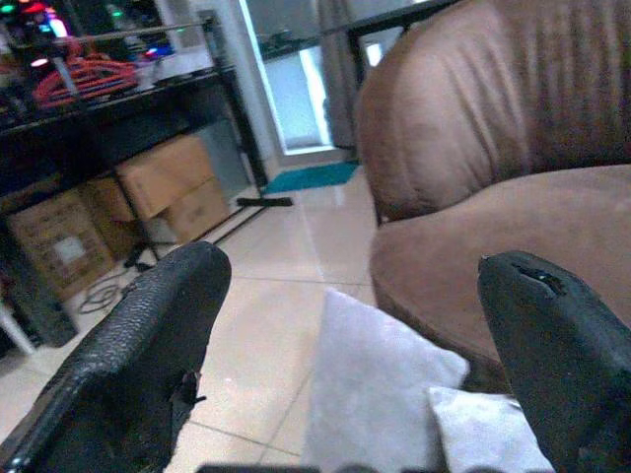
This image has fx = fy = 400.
1. Who is nearer to the camera, pixel x=345, y=343 or pixel x=550, y=271? Tell me briefly.
Looking at pixel x=345, y=343 and pixel x=550, y=271, what sits nearer the lens is pixel x=550, y=271.
2. At what distance from the camera does pixel x=315, y=427 appear, in centimetres? Round it. Tell me briefly.
The camera is separated from pixel x=315, y=427 by 56 centimetres.
3. How far does pixel x=544, y=18 lie from the point of view of this shot, in centimetres? Round it. Tell me briefly.
From the viewpoint of this photo, pixel x=544, y=18 is 72 centimetres away.
4. whether pixel x=135, y=365 is farther from the viewer than pixel x=479, y=370
True or false?
False.
